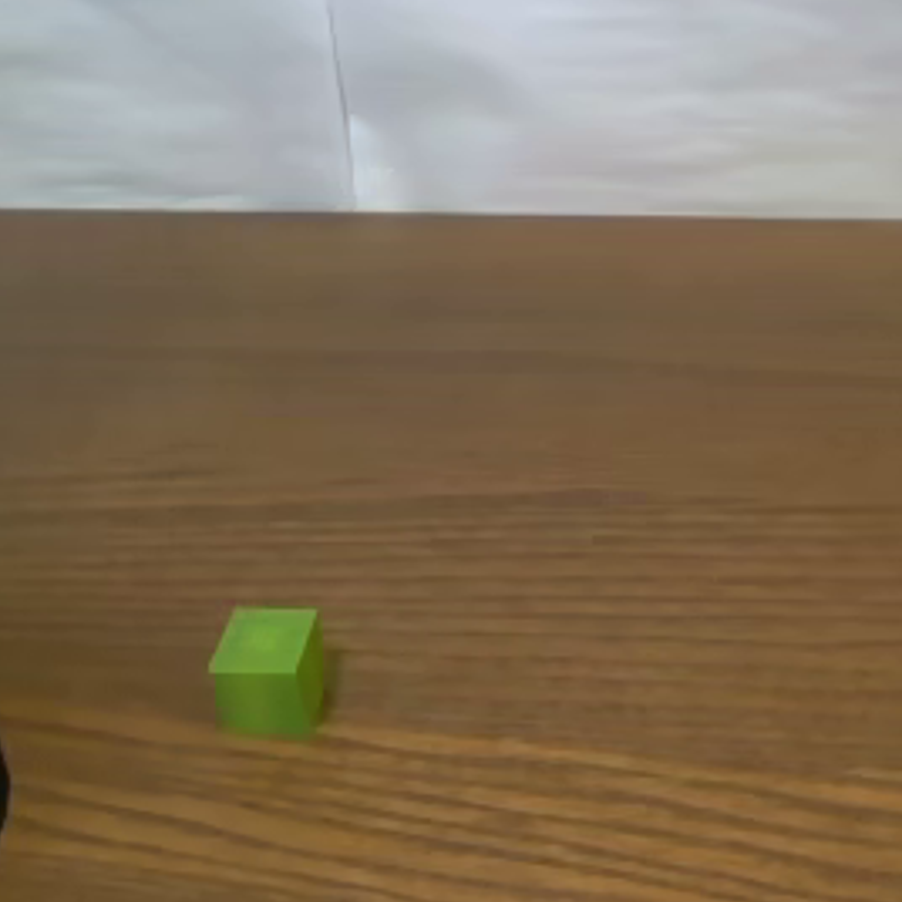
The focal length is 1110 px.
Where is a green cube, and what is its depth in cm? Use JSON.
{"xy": [264, 668], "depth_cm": 32.1}
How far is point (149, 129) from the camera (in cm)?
66.8
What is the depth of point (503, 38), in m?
0.602
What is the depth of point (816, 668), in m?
0.342
